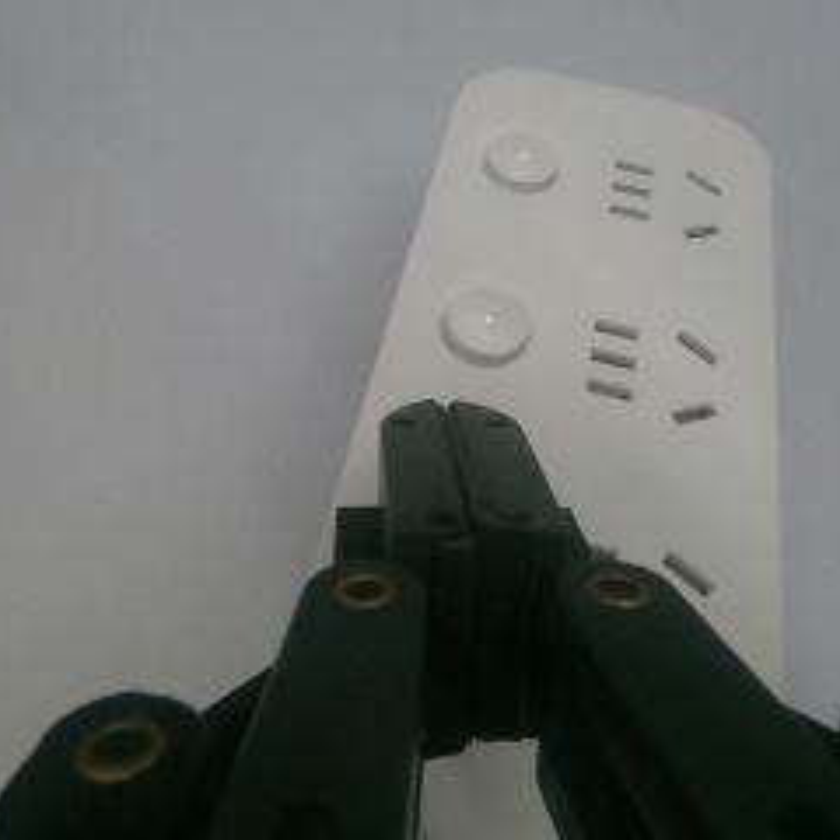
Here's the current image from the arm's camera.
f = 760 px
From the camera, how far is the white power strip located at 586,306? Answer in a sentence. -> The distance from the camera to the white power strip located at 586,306 is 14 cm.
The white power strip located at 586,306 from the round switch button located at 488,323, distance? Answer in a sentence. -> Taking depth into account, the white power strip located at 586,306 and the round switch button located at 488,323 are 2 cm apart.
